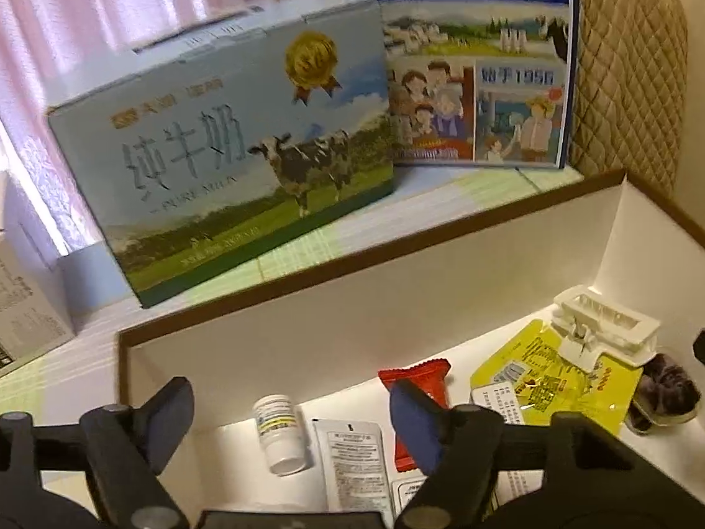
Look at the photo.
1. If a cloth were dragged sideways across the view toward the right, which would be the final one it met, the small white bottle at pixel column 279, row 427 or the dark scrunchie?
the dark scrunchie
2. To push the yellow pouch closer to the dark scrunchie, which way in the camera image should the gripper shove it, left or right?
right
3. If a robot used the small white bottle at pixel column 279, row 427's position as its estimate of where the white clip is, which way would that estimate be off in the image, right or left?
left
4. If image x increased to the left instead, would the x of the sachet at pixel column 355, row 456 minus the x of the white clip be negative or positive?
positive
